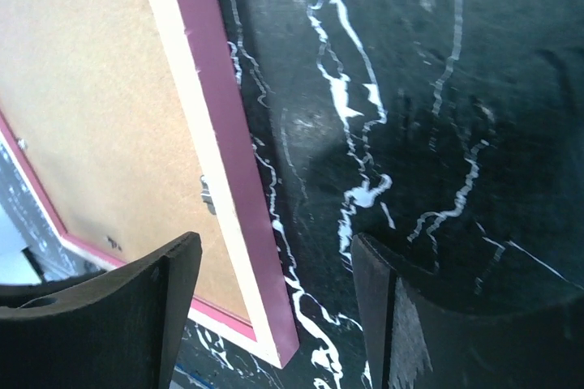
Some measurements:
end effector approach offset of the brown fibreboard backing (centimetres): 13
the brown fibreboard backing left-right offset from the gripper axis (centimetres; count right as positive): -14
